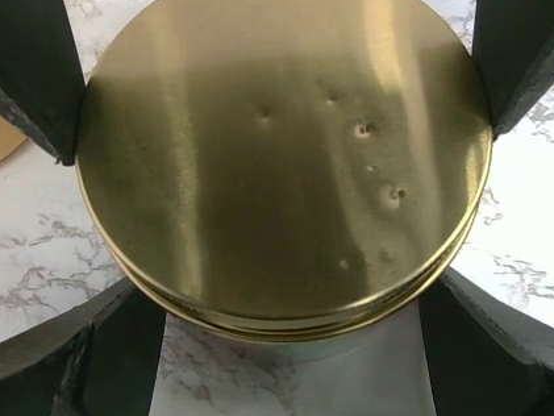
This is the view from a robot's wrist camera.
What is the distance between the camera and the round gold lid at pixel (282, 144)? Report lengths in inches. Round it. 4
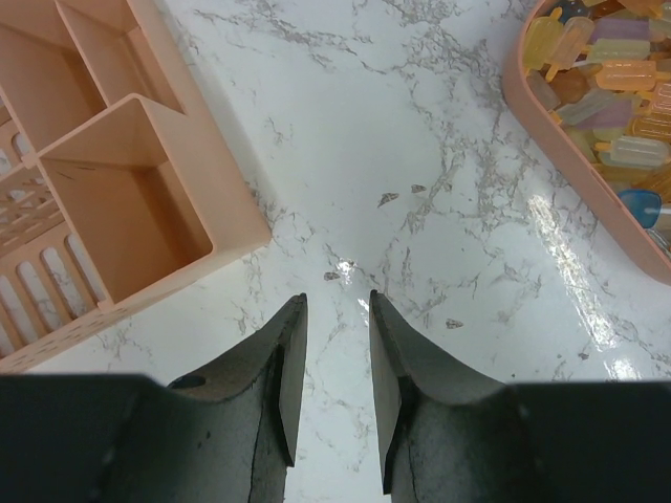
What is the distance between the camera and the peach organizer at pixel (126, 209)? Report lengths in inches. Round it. 10
